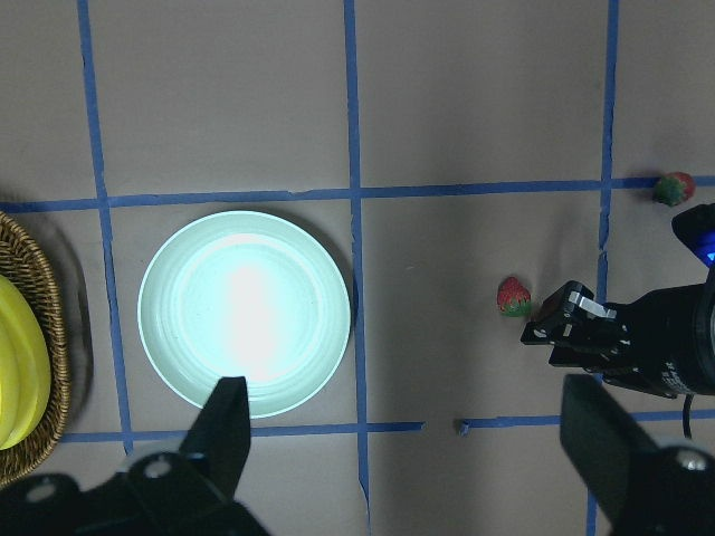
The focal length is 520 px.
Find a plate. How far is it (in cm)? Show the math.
Location: (244, 295)
Edges: (139, 292), (349, 333)
Size in pixels = √((349 - 139)² + (333 - 292)²) = 214 px
Physical size ≈ 19.8 cm
Distance from the camera = focal length × physical size / size in pixels = 520 × 19.8 / 214 = 48.1 cm
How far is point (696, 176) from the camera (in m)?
0.50
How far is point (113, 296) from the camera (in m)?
0.50
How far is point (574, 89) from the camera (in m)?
0.48
